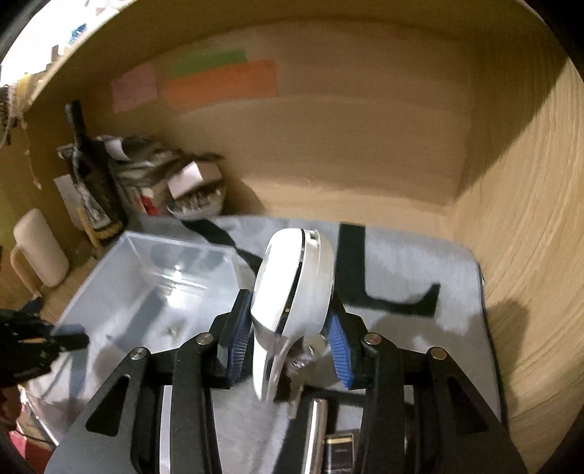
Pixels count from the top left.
the chrome handle @ [314, 436] depth value ... 130 mm
measured depth of the bin @ [175, 255] ... 238 mm
real distance the bin @ [175, 255] to the chrome handle @ [314, 436] ... 231 mm
front-most of the spot at [369, 102], the spot at [190, 162] ... the spot at [369, 102]
